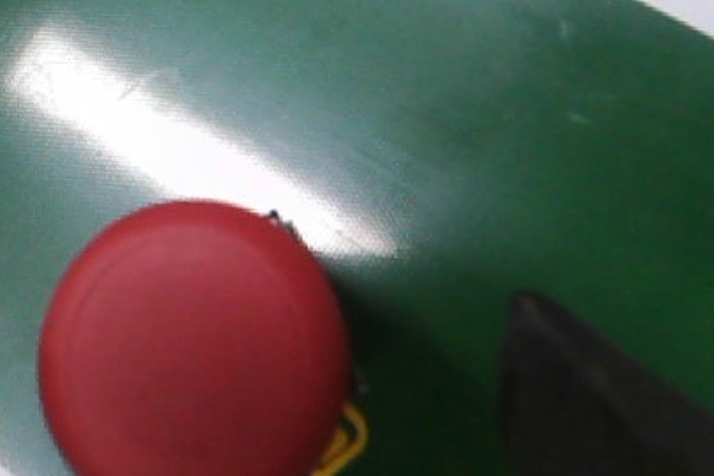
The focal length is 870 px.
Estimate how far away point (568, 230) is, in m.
0.170
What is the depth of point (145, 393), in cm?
11.0
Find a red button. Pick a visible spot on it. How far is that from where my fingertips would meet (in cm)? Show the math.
Where the fingertips would meet: pixel (262, 367), depth ≈ 11.7 cm
Red button: pixel (193, 356), depth ≈ 11.0 cm
Ahead = object depth - fingertip depth = 11.0 - 11.7 = -0.7 cm
Right of the fingertips ≈ -0.9 cm
Down from the fingertips ≈ -0.3 cm
Straight-line distance = √(ahead² + right² + down²) = √((-0.7)² + (-0.9)² + (-0.3)²) = 1.2 cm
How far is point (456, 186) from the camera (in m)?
0.174
